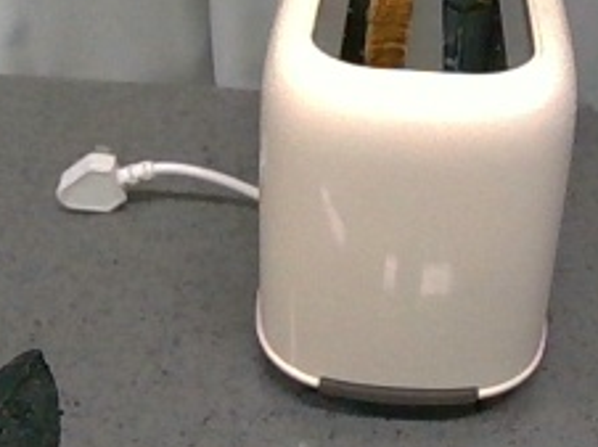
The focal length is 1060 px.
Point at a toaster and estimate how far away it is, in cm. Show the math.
Pixel: (414, 178)
Edges: (261, 146), (567, 165)
Span in the image = √((567 - 261)² + (165 - 146)²) = 307 px
Actual span ≈ 12.3 cm
Distance = focal length × actual span / span in the image = 1060 × 12.3 / 307 = 42.5 cm
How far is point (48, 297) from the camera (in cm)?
53.6
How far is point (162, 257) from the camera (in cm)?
56.7
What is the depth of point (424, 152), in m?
0.400
